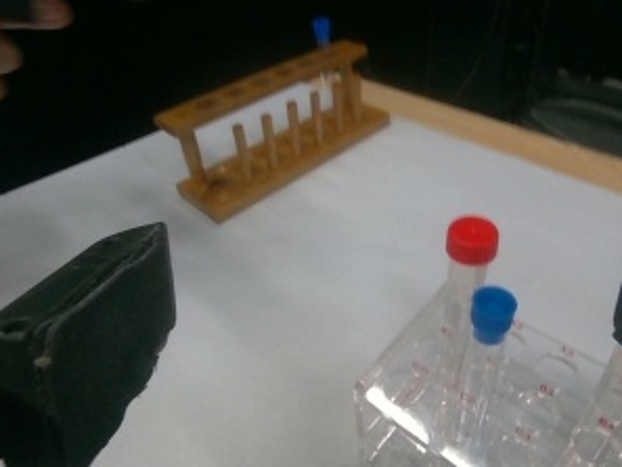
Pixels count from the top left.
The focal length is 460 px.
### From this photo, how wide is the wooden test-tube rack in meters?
0.106

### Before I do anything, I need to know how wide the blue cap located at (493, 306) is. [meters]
0.015

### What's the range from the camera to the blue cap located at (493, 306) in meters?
0.169

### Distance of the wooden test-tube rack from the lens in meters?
0.419

